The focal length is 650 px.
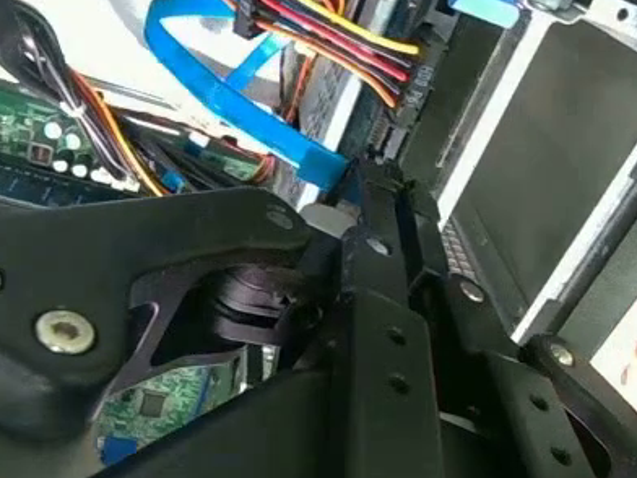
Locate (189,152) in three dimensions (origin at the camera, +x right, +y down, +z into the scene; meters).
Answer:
(-0.056, -0.038, 0.284)

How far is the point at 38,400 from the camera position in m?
0.065

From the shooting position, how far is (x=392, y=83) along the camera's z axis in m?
0.169

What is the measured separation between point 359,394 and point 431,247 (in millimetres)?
65

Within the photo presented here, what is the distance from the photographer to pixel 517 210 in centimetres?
26.6

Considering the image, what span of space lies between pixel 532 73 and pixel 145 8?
181 mm

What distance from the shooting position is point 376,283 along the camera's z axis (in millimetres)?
105

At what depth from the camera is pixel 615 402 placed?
10.6 centimetres

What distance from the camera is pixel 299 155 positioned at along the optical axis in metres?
0.153

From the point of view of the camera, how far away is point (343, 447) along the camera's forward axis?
0.226ft

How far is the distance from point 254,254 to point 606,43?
0.182m

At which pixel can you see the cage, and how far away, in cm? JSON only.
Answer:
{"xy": [556, 132], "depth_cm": 24.7}

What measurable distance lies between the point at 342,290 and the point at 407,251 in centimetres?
3.9

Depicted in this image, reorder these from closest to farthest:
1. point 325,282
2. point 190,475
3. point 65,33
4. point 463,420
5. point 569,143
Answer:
point 190,475 < point 463,420 < point 325,282 < point 569,143 < point 65,33

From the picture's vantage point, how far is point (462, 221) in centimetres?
31.4

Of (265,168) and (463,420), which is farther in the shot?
(265,168)

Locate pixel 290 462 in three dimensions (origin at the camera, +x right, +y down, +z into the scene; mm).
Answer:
(-3, 25, 72)

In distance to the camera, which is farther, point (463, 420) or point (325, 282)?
point (325, 282)
